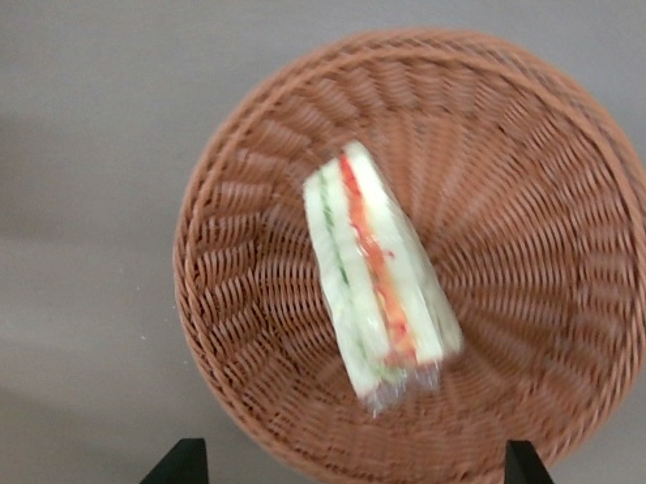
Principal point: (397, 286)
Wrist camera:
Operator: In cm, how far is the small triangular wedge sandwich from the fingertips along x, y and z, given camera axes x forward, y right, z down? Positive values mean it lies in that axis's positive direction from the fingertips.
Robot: [9.2, -0.1, -5.4]
